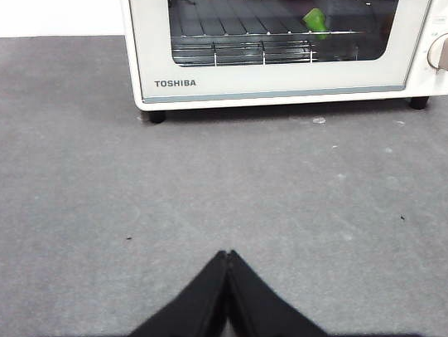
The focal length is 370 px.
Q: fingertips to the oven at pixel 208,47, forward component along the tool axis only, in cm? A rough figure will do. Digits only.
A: 29
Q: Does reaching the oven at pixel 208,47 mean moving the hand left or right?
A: left
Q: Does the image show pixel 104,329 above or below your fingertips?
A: below
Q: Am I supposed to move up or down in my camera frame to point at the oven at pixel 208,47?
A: up
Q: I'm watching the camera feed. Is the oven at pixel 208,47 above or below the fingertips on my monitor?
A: above
